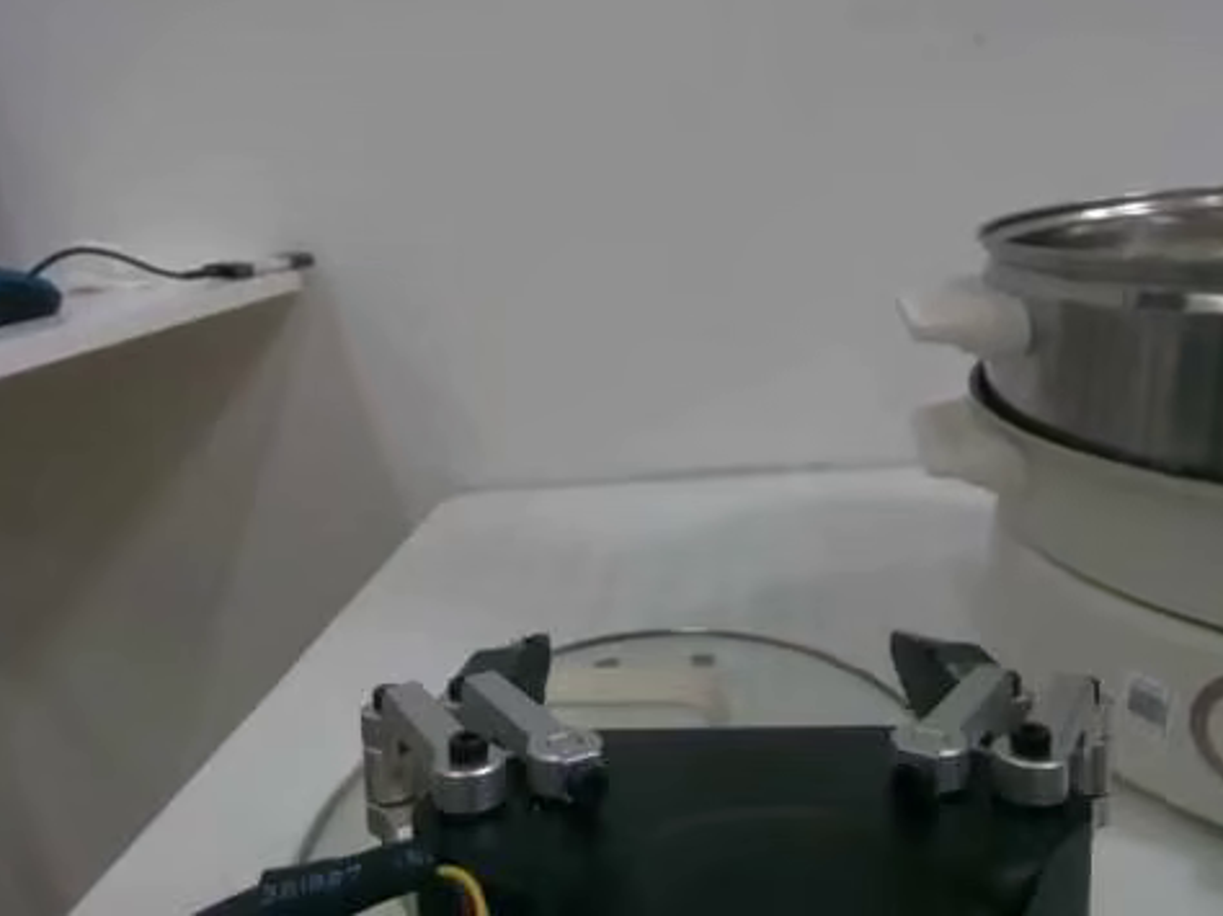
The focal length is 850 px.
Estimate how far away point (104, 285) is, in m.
0.669
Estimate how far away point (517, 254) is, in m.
0.693
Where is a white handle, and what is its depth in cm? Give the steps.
Pixel: (961, 313)
Opposite edges: (904, 318), (1028, 318)
Span in the image = 1028 - 904 = 124 px
Physical span: about 4.9 cm
Depth = focal length * physical span / span in the image = 850 * 4.9 / 124 = 33.6 cm
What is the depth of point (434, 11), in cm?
64.3
